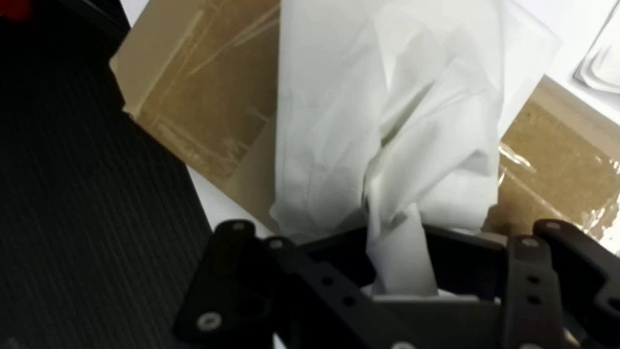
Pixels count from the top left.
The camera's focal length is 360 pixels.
Estimate how far from the lens the paper towel at (x=333, y=122) is. Measure in m. -> 0.126 m
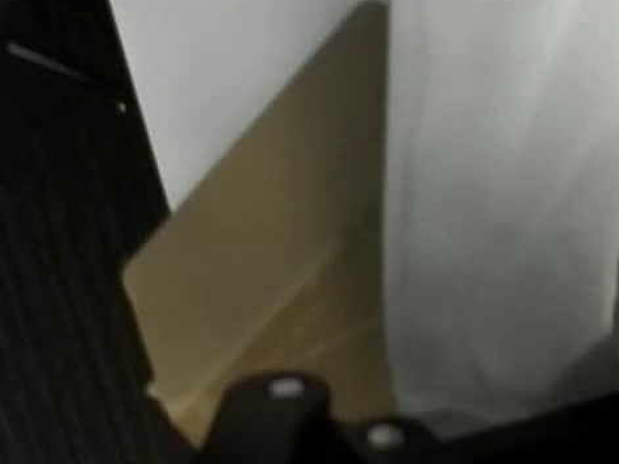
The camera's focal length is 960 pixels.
Estimate how far from the lens the surface at (x=29, y=128) is. Measure in m. -> 1.185 m
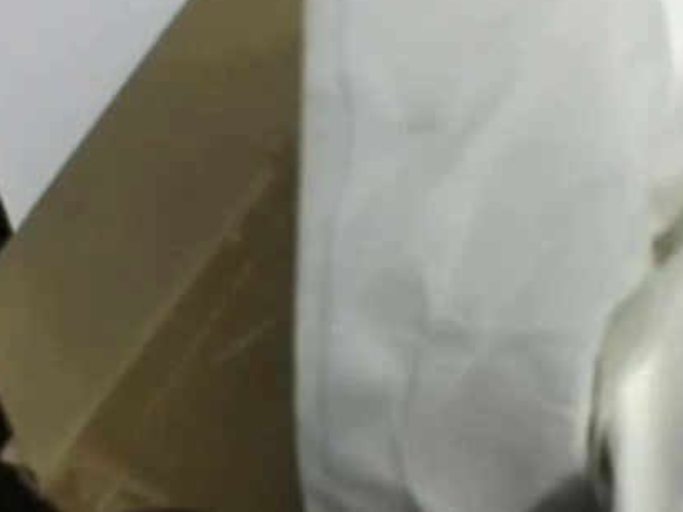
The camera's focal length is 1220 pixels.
Estimate how far from the lens the white paper towel at (x=491, y=211) is. Measure in m. -> 0.126 m
